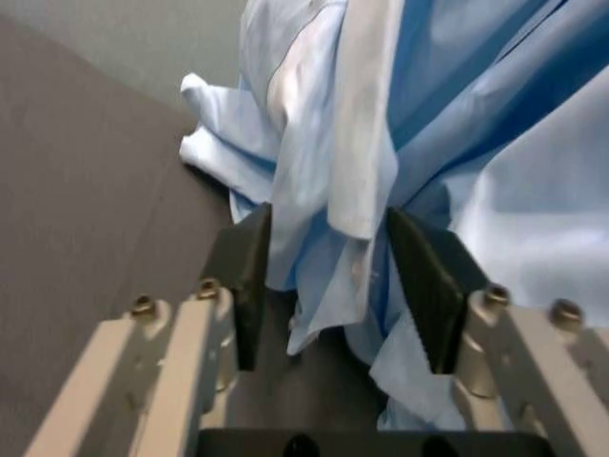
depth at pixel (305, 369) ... 0.270 m.
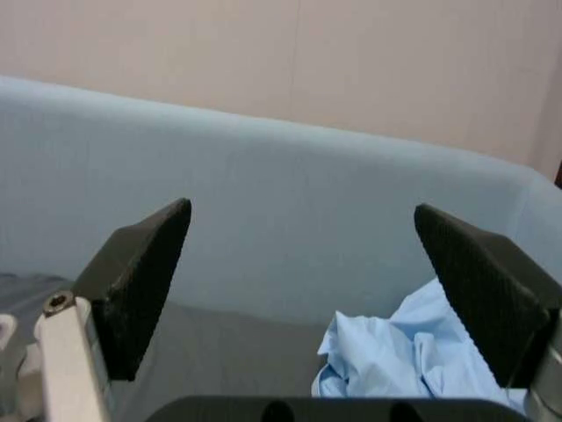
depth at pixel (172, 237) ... 0.109 m.
